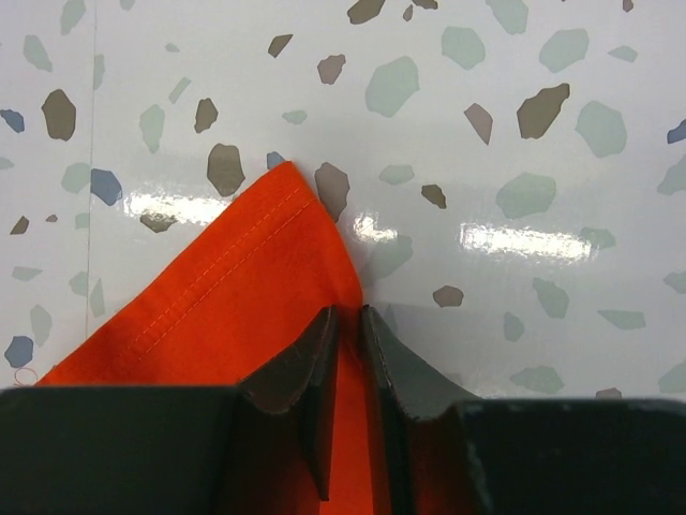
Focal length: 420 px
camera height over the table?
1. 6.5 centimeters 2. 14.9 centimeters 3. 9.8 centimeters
2
